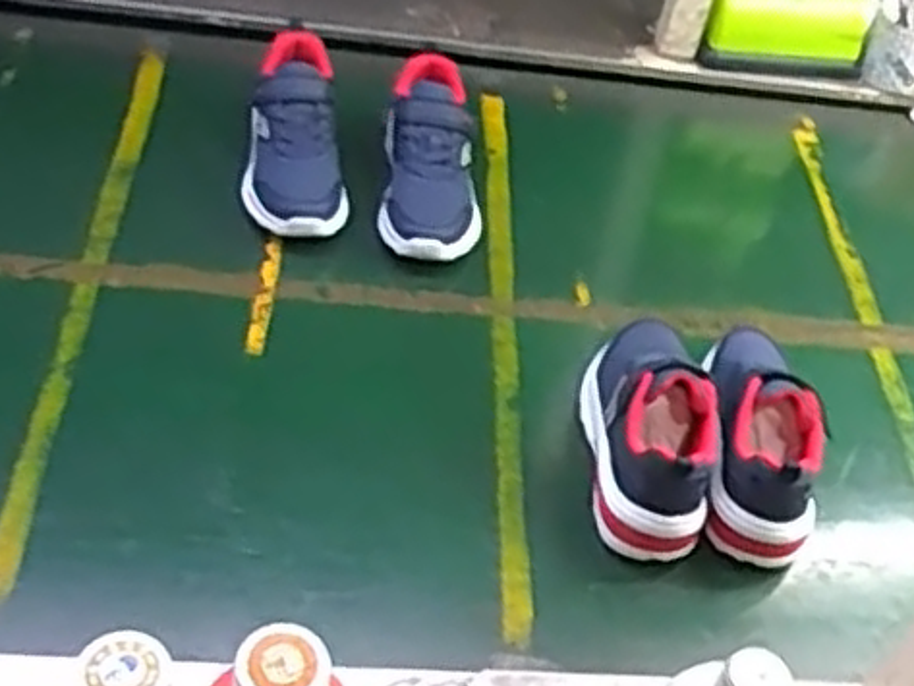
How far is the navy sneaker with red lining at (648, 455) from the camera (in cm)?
90.5
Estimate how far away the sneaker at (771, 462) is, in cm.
91.7
